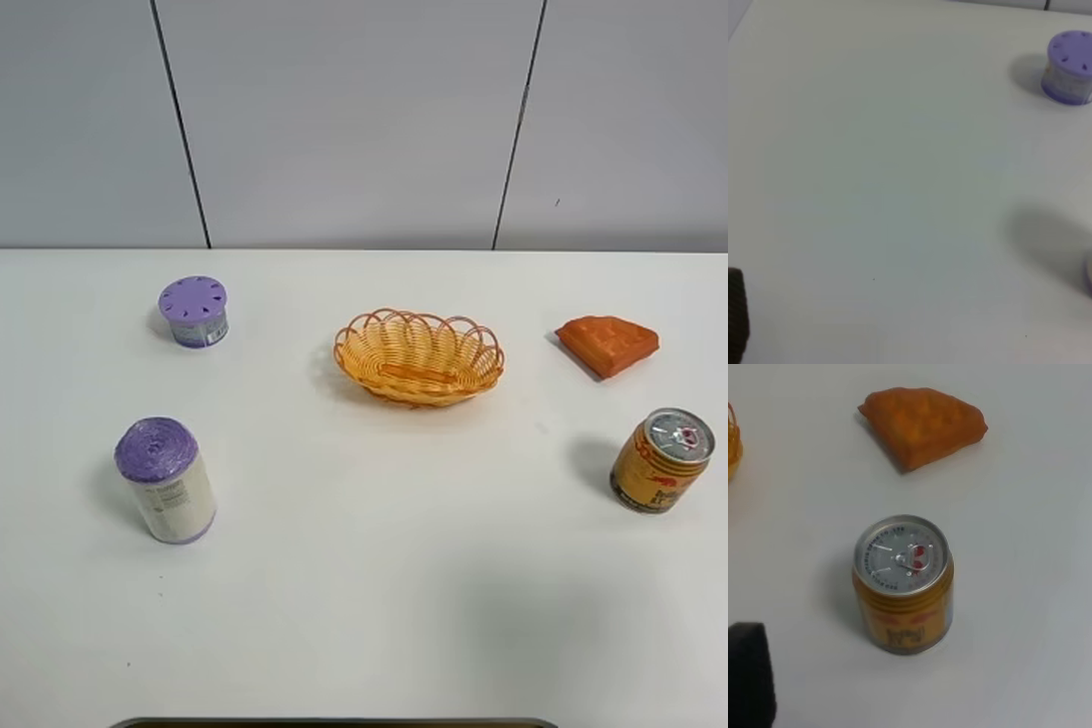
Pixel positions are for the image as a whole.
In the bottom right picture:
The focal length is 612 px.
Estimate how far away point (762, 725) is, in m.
0.105
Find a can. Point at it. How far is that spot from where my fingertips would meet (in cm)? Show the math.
Where the fingertips would meet: pixel (1013, 663), depth: about 12.0 cm
Can: pixel (903, 584), depth: about 37.3 cm
Forward = object depth - fingertip depth = 37.3 - 12.0 = 25.3 cm
Right of the fingertips: about -6.2 cm
Down from the fingertips: about 1.5 cm
Total distance = sqrt(forward^2 + right^2 + down^2) = sqrt(25.3^2 + (-6.2)^2 + 1.5^2) = 26.1 cm
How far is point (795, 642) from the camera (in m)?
0.434
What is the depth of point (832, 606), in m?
0.452
